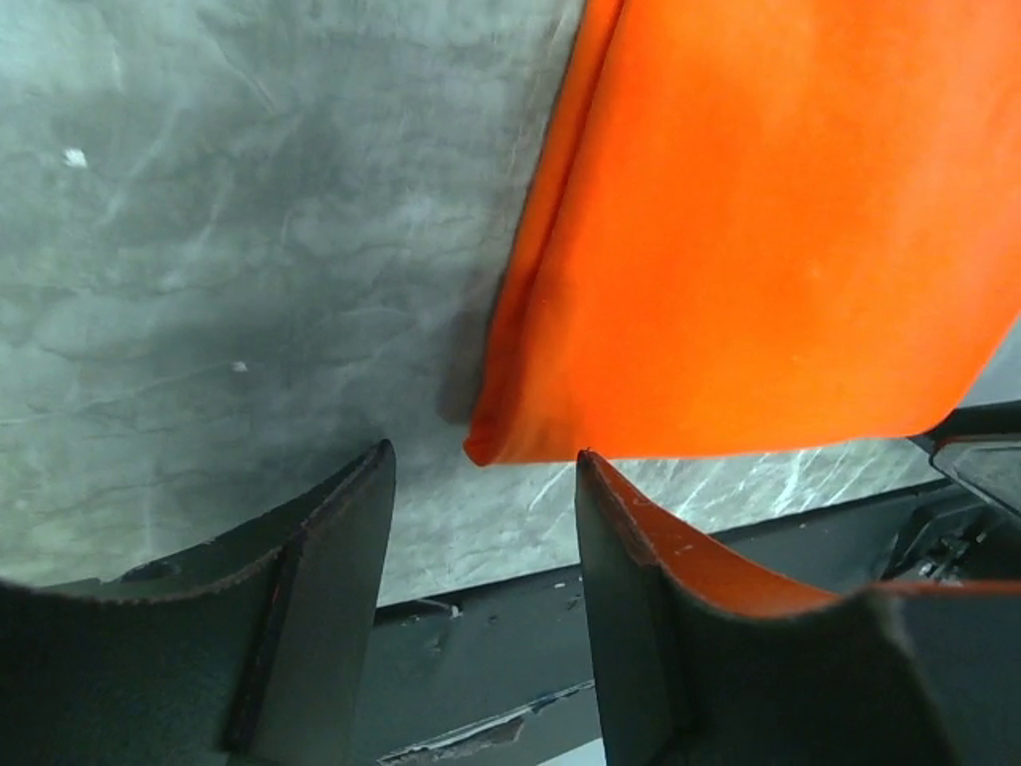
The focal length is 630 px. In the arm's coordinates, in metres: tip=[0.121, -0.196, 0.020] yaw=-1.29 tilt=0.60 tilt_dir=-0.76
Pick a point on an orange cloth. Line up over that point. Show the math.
Orange cloth: at (768, 248)
Spot straight below the gripper: (463, 437)
Error right in the image ≈ 0.084 m
Error up in the image ≈ 0.038 m
Image right, in the arm's axes = (cos(yaw), sin(yaw)) = (cos(-1.29), sin(-1.29)) = (0.277, -0.961)
Image up, in the arm's axes = (-sin(yaw), cos(yaw)) = (0.961, 0.277)
Move = error right × image right + error up × image up = 0.084 × (0.277, -0.961) + 0.038 × (0.961, 0.277) = (0.060, -0.070) m
Target = tip + move = (0.121, -0.196) + (0.060, -0.070) = (0.181, -0.266) m
Distance to move = √(0.060² + (-0.070)²) = 0.092 m
Lined up to begin with (within 0.02 m)? 0.092 ≥ 0.02, so no
